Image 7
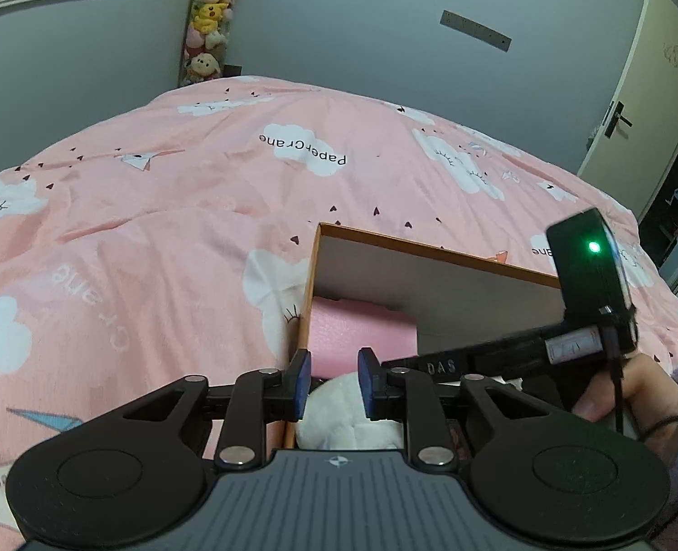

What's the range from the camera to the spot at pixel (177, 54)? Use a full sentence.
The depth of the spot at pixel (177, 54) is 1.50 m.

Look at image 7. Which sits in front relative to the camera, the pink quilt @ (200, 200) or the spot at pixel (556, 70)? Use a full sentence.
For the pink quilt @ (200, 200) versus the spot at pixel (556, 70), closer to the camera is the pink quilt @ (200, 200).

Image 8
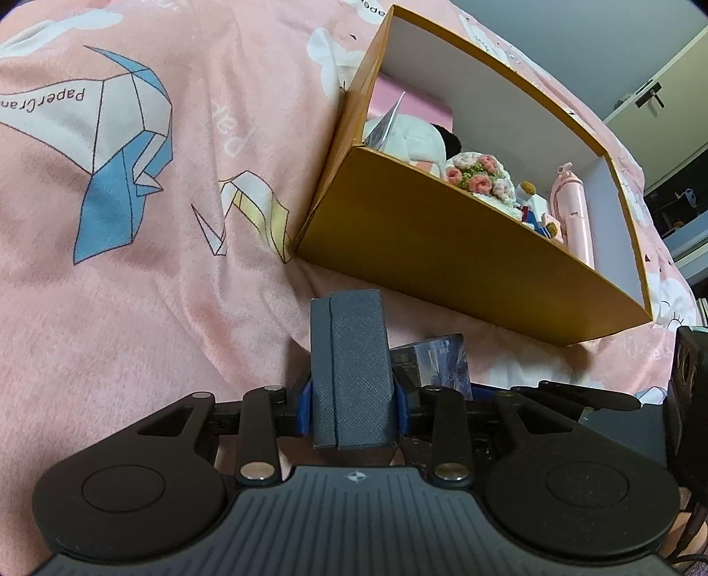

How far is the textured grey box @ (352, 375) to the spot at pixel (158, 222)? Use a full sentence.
The direct distance between the textured grey box @ (352, 375) and the spot at pixel (158, 222) works out to 0.12 m.

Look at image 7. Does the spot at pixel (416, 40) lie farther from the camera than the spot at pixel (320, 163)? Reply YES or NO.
YES

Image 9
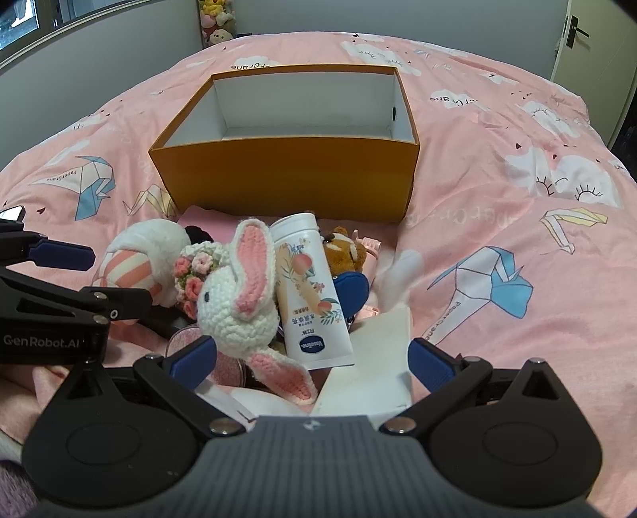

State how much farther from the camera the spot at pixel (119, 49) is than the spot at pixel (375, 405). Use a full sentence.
The extra depth of the spot at pixel (119, 49) over the spot at pixel (375, 405) is 0.93 m.

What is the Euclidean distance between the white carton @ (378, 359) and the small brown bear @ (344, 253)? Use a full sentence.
The direct distance between the white carton @ (378, 359) and the small brown bear @ (344, 253) works out to 0.09 m.

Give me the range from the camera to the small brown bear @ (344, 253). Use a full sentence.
In this image, the depth of the small brown bear @ (344, 253) is roughly 0.24 m.

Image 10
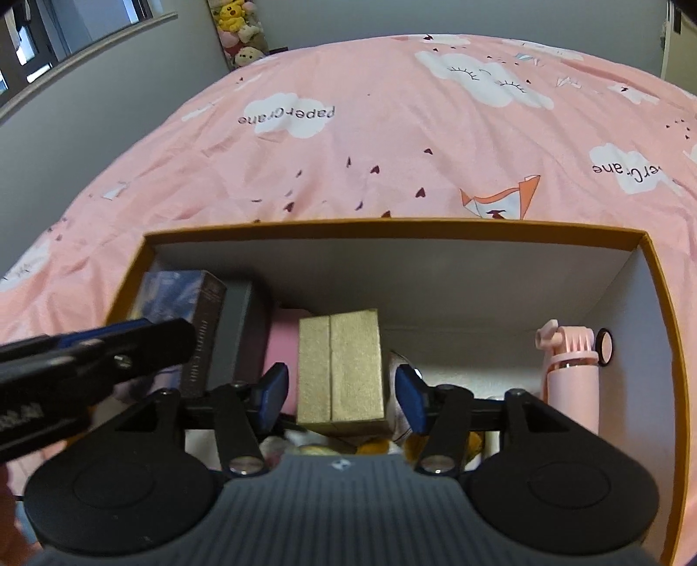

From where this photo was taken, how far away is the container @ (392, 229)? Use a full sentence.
In this image, the depth of the container @ (392, 229) is roughly 0.14 m.

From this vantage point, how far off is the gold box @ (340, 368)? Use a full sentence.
The gold box @ (340, 368) appears at a camera distance of 0.13 m.

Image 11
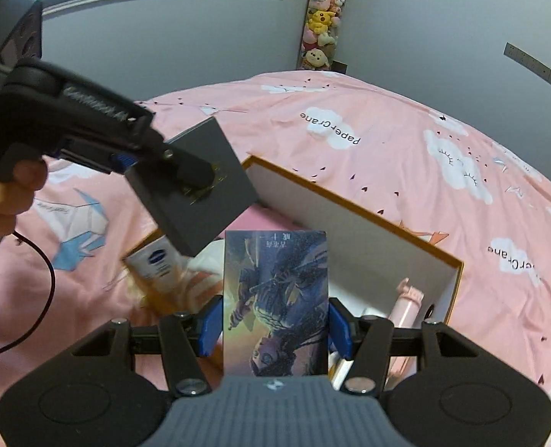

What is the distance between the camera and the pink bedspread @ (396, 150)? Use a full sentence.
The depth of the pink bedspread @ (396, 150) is 0.61 m.

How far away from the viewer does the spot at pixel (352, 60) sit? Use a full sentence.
The estimated depth of the spot at pixel (352, 60) from the camera is 1.88 m.

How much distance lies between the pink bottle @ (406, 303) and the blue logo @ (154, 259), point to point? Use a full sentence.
The blue logo @ (154, 259) lies at a distance from the pink bottle @ (406, 303) of about 0.27 m.

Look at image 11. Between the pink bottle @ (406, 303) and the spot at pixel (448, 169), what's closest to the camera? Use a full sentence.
When the pink bottle @ (406, 303) and the spot at pixel (448, 169) are compared by distance to the camera, the closer is the pink bottle @ (406, 303).

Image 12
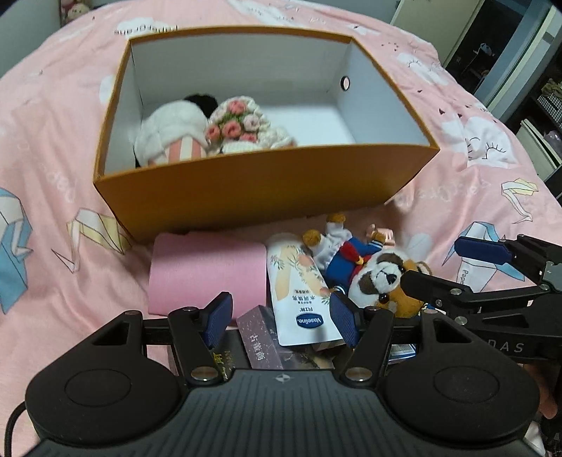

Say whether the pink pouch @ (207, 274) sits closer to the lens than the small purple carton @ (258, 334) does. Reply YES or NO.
NO

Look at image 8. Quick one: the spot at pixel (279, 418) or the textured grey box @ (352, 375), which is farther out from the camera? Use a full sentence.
Between the textured grey box @ (352, 375) and the spot at pixel (279, 418), the one lying at greater depth is the textured grey box @ (352, 375).

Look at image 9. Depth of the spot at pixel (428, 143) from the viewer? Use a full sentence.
From the lens, the spot at pixel (428, 143) is about 0.38 m away.

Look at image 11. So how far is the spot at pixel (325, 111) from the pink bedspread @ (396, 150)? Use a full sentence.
Measured point to point, the spot at pixel (325, 111) and the pink bedspread @ (396, 150) are 0.22 m apart.

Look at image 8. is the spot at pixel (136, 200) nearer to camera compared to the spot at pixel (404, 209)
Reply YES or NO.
YES

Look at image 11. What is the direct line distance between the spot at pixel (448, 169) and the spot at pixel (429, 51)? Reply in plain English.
Straight-line distance, the spot at pixel (448, 169) to the spot at pixel (429, 51): 1.48 m.

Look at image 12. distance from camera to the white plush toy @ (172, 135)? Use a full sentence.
The camera sees the white plush toy @ (172, 135) at a depth of 0.21 m.

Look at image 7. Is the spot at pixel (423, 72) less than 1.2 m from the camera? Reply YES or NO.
NO

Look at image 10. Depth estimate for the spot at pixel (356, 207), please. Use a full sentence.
The distance from the camera to the spot at pixel (356, 207) is 0.30 m.

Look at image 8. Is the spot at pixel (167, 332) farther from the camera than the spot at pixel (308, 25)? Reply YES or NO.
NO

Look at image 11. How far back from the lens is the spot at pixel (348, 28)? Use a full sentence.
From where the picture was taken, the spot at pixel (348, 28) is about 1.73 m away.

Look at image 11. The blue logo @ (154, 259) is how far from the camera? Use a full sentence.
The image puts the blue logo @ (154, 259) at a depth of 0.28 m.

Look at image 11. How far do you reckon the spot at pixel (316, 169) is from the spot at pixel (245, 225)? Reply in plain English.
Straight-line distance, the spot at pixel (316, 169) to the spot at pixel (245, 225): 0.25 m.

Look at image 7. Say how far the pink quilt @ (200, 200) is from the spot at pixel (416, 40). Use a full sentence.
The spot at pixel (416, 40) lies at a distance from the pink quilt @ (200, 200) of about 1.79 m.

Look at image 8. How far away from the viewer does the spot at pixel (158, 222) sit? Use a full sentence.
In camera coordinates, the spot at pixel (158, 222) has a depth of 0.14 m.

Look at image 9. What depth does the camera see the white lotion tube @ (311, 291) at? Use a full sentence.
The camera's distance to the white lotion tube @ (311, 291) comes out to 0.21 m.

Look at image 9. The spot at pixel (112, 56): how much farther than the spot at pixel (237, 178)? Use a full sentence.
Depth-wise, the spot at pixel (112, 56) exceeds the spot at pixel (237, 178) by 0.73 m.

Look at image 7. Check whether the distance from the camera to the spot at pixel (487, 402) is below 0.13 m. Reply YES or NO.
YES

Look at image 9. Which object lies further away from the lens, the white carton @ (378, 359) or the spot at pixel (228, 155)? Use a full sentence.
Comparing the white carton @ (378, 359) with the spot at pixel (228, 155), the object at greater depth is the spot at pixel (228, 155).

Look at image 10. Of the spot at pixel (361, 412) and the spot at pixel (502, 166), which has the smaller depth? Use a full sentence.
Of the spot at pixel (361, 412) and the spot at pixel (502, 166), the one in front from the camera's view is the spot at pixel (361, 412).

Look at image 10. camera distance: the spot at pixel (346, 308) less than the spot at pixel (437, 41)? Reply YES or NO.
YES

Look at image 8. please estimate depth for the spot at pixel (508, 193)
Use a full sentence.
From where the picture was taken, the spot at pixel (508, 193) is about 0.23 m away.

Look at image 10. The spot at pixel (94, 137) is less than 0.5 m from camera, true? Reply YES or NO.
NO

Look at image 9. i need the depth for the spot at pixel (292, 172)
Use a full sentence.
From the lens, the spot at pixel (292, 172) is about 0.30 m away.

